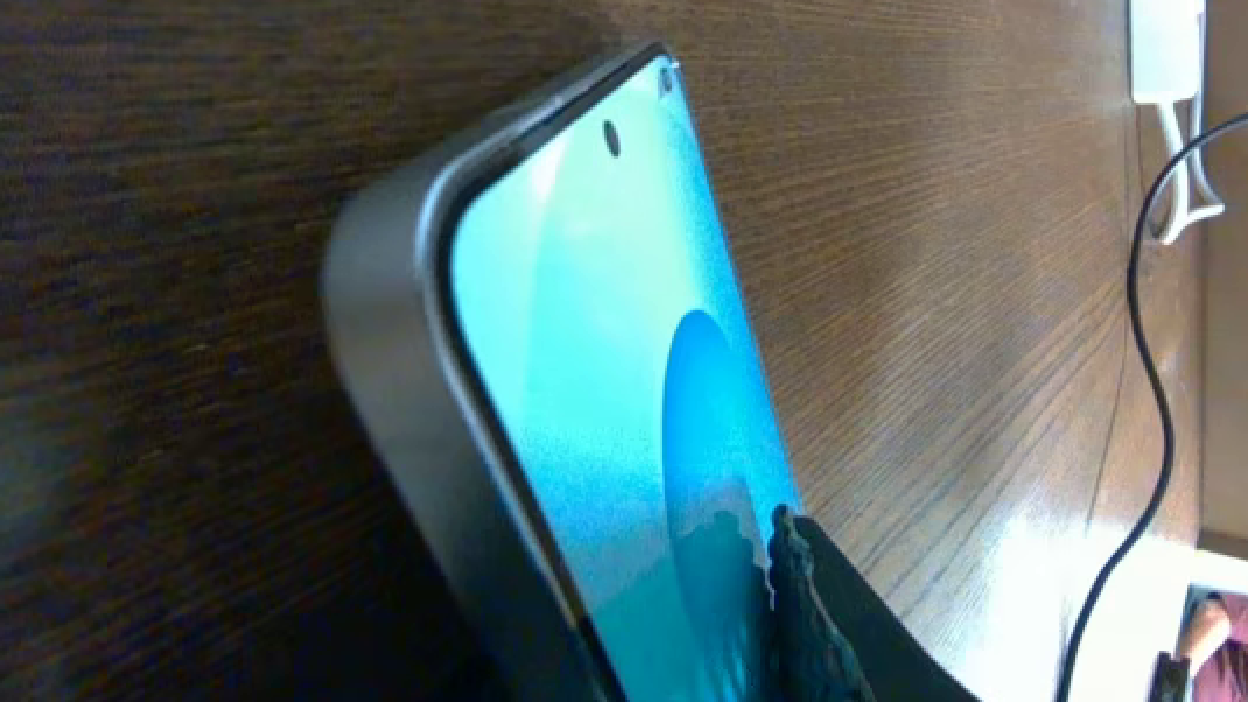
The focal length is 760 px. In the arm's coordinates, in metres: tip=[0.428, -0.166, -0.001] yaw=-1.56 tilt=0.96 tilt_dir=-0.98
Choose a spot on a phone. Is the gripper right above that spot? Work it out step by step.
Phone: pixel (547, 357)
Going straight down, the gripper lands at: (699, 555)
Offset right in the picture ≈ -0.036 m
Offset up in the picture ≈ 0.028 m
Picture right, in the arm's axes = (cos(yaw), sin(yaw)) = (cos(-1.56), sin(-1.56)) = (0.011, -1.000)
Picture up, in the arm's axes = (-sin(yaw), cos(yaw)) = (1.000, 0.011)
Move = offset right × picture right + offset up × picture up = -0.036 × (0.011, -1.000) + 0.028 × (1.000, 0.011) = (0.028, 0.036) m
New position = tip + move = (0.428, -0.166) + (0.028, 0.036) = (0.456, -0.130) m
Distance to move = √(0.028² + 0.036²) = 0.046 m
Lined up (within 0.02 m)? 0.046 ≥ 0.02, so no
